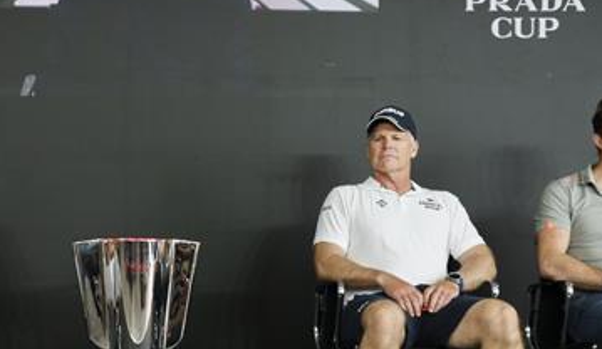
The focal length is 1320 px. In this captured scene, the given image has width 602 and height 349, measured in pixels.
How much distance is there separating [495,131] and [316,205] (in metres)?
0.77

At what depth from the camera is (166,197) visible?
5.19 meters

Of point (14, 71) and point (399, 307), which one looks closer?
point (399, 307)

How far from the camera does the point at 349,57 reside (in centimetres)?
526

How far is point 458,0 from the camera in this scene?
532cm

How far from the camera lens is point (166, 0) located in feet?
17.0

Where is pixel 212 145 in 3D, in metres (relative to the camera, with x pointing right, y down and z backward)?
(-0.35, -0.12, -5.20)

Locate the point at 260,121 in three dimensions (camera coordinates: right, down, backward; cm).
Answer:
(-16, -21, -522)

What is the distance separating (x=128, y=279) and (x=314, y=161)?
4.06 ft

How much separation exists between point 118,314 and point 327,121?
1368 millimetres

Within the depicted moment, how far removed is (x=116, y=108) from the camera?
5167mm

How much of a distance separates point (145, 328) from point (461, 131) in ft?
5.47

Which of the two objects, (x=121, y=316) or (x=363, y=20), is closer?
(x=121, y=316)

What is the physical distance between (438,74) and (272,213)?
0.86 metres

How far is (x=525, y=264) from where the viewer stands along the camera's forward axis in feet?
17.4

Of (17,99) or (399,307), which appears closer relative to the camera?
(399,307)

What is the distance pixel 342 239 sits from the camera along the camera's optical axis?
178 inches

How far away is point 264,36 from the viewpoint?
5222 mm

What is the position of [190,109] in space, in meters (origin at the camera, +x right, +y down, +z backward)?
(-0.44, -0.25, -5.20)

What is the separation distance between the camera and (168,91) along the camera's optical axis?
5.19m

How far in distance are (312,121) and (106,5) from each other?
0.93 m
